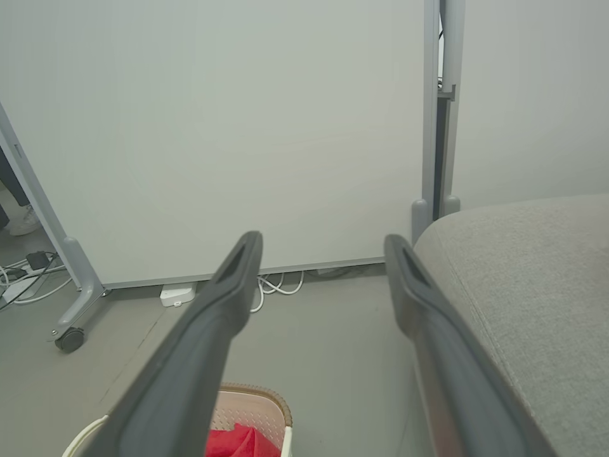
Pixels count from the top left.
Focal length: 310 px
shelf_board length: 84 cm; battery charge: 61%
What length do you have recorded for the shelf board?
The shelf board is recorded as 84 cm long.
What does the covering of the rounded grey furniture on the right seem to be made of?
Woven fabric
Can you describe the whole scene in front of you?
Large pale panels on wheeled metal frames stand across a grey floor, with white cables and a white power strip or box near their base. A grey upholstered piece of furniture is on the right, and a basket holding something red sits at the bottom. Two grey gripper fingers reach into the view from below.
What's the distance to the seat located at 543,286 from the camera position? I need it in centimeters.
28.0
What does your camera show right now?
It shows your two gripper fingers over a grey floor, with a basket holding something red below, a grey upholstered seat on the right and big white panels behind.
